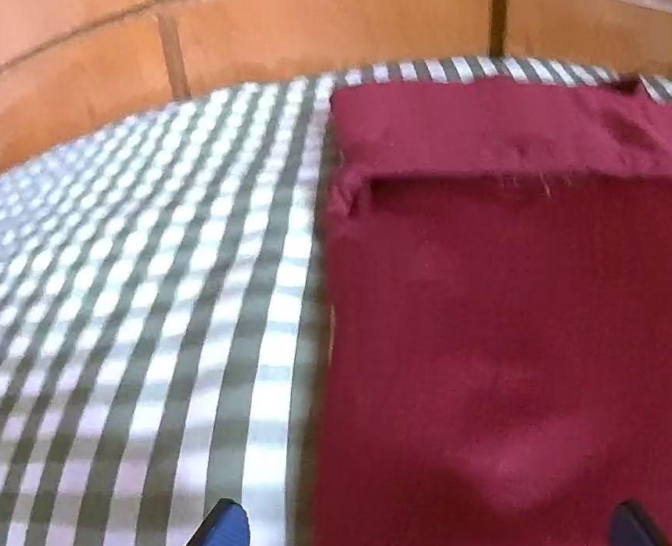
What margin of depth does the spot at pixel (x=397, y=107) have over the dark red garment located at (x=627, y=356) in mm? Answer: 194 mm behind.
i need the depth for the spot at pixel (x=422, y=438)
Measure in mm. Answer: It's 144 mm away.
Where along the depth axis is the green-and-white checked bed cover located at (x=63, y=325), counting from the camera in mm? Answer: Depth: 243 mm.
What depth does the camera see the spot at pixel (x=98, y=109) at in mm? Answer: About 588 mm from the camera.
